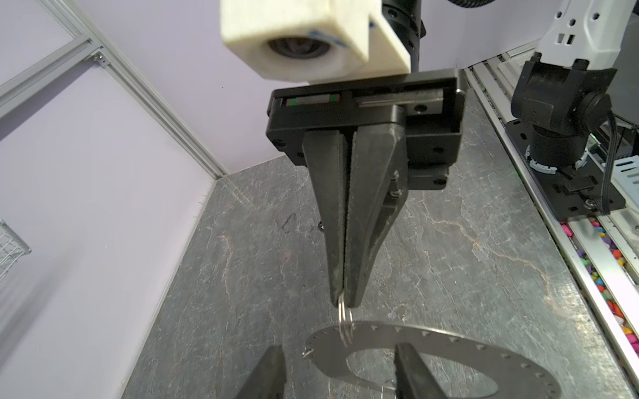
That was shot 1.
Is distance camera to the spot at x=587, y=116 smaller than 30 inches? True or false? True
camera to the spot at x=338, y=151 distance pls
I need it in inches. 5.0 inches
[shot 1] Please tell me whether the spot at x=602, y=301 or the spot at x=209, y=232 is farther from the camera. The spot at x=209, y=232
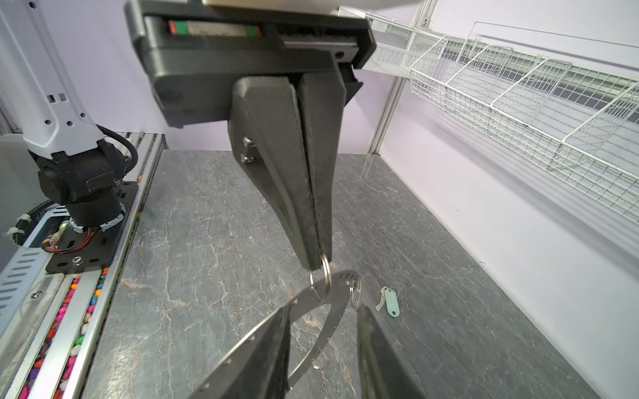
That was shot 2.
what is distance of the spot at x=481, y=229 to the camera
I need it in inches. 22.0 inches
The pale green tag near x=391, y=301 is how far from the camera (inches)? 16.1 inches
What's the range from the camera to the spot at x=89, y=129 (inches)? 12.0 inches
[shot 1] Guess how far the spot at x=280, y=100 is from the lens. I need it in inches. 5.5 inches
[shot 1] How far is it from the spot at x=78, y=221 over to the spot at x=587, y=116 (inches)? 32.1 inches
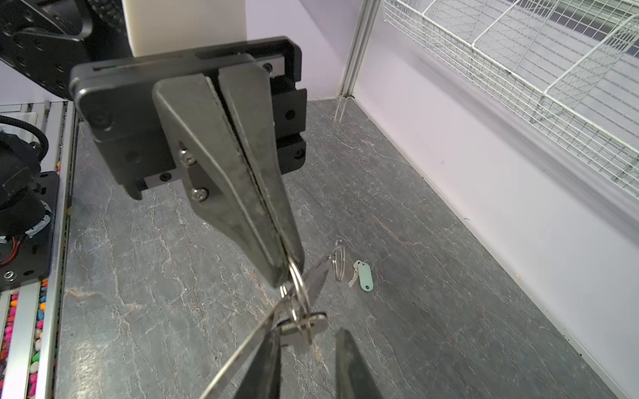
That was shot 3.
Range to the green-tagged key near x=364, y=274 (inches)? 18.8 inches
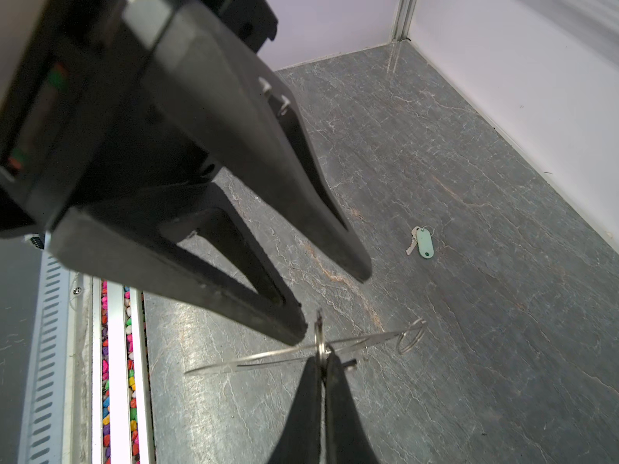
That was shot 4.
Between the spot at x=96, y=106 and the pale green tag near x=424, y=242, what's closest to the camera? The spot at x=96, y=106
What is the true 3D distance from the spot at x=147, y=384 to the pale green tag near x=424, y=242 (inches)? 16.8 inches
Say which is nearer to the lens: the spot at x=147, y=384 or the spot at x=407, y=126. The spot at x=147, y=384
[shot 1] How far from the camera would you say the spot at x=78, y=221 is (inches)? 21.5 inches
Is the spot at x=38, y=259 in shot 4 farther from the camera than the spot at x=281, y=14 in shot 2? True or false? True
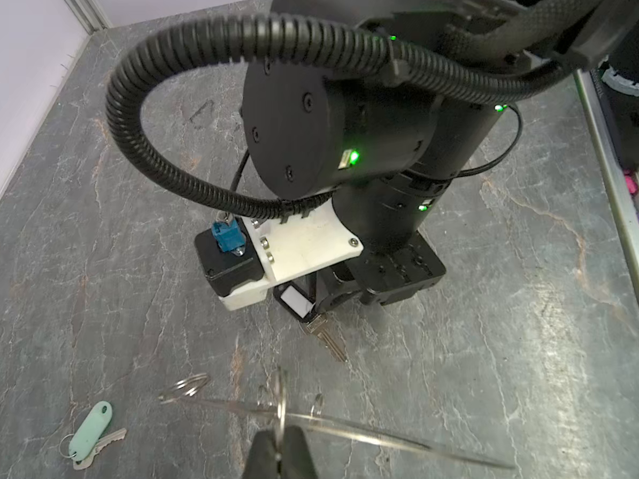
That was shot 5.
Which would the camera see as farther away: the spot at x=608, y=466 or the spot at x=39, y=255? The spot at x=39, y=255
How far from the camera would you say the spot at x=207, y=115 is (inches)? 18.4 inches
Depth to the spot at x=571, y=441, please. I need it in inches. 10.1 inches
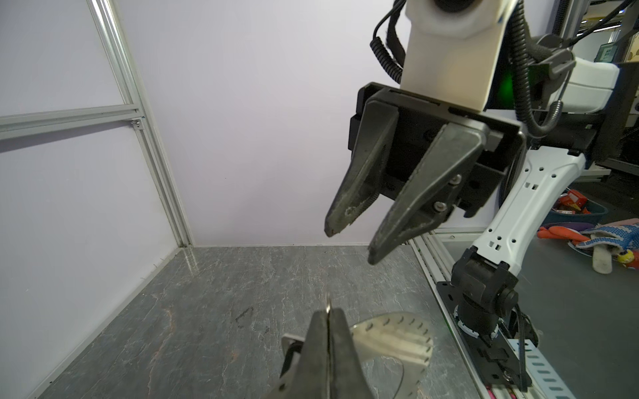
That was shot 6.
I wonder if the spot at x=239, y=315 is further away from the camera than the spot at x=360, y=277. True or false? False
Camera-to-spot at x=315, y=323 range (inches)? 3.3 inches
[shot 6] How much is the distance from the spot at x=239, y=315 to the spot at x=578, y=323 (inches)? 26.3 inches
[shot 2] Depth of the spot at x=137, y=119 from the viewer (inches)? 24.2 inches
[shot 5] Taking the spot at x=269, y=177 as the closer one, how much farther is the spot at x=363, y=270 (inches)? 3.3 inches
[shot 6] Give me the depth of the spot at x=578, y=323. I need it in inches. 16.7 inches
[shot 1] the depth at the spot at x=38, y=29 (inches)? 22.0 inches
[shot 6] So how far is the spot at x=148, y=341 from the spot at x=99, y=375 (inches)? 2.9 inches
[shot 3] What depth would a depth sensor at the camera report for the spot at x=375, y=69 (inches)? 31.2 inches
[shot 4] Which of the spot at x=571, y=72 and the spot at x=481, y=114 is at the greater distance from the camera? The spot at x=481, y=114
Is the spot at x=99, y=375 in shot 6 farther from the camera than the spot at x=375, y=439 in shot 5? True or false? True
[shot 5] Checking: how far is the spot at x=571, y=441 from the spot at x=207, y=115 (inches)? 18.5 inches
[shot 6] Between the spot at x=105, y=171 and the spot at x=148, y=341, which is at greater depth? The spot at x=105, y=171
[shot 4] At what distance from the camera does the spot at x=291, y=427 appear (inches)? 2.7 inches
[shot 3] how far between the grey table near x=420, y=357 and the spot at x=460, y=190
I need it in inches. 14.4 inches
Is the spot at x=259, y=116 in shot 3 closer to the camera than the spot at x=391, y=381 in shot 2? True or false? False
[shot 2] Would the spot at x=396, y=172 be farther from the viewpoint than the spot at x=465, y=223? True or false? True
